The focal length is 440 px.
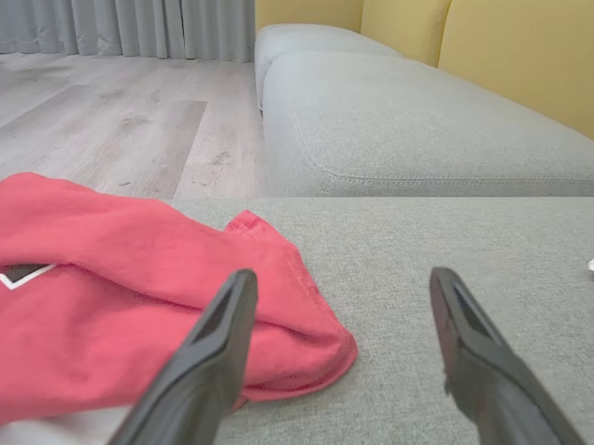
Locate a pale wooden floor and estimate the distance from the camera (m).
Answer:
(67, 116), 1.940 m

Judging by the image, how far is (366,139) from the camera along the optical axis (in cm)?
62.8

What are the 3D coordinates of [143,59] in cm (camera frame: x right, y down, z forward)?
(-108.6, -116.3, 329.9)

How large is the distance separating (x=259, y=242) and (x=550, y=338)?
0.17 meters

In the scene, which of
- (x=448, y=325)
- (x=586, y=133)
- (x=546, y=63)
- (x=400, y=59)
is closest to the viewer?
(x=448, y=325)

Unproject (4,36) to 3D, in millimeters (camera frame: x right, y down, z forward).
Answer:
(-2046, -1302, 3279)

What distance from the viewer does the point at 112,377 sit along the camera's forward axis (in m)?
0.16

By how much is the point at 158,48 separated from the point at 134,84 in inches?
40.92

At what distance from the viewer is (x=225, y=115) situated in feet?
6.70

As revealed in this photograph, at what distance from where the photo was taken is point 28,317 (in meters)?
0.18

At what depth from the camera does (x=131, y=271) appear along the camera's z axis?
0.643 ft

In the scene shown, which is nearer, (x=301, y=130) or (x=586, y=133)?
(x=301, y=130)

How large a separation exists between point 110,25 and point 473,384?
150.08 inches

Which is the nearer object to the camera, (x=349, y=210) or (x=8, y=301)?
(x=8, y=301)

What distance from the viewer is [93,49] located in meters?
3.38

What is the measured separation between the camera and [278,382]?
183mm

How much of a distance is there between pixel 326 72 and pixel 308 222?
806mm

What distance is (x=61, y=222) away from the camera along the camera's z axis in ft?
0.71
